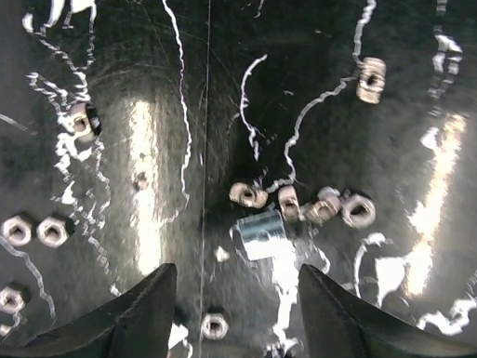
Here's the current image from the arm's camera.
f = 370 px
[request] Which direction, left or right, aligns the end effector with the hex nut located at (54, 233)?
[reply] The hex nut located at (54, 233) is positioned to the gripper's left.
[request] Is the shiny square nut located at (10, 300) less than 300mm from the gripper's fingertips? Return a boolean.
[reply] true
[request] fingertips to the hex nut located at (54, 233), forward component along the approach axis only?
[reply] Projected onto the approach axis, the distance from the fingertips to the hex nut located at (54, 233) comes to 30mm.
